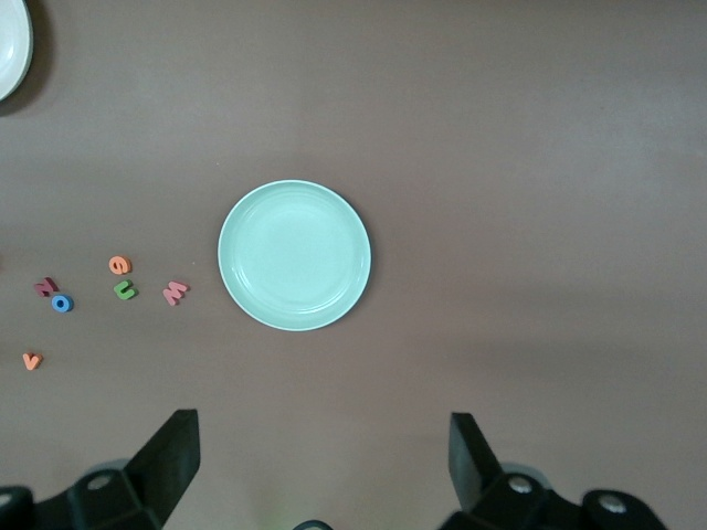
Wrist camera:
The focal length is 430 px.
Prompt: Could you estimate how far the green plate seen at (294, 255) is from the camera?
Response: In this image, the depth of the green plate seen at (294, 255) is roughly 57.2 cm.

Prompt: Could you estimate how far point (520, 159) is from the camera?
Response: In this image, the depth of point (520, 159) is roughly 53.7 cm.

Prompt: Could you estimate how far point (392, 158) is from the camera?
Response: In this image, the depth of point (392, 158) is roughly 54.6 cm.

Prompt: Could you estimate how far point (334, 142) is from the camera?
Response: In this image, the depth of point (334, 142) is roughly 54.6 cm.

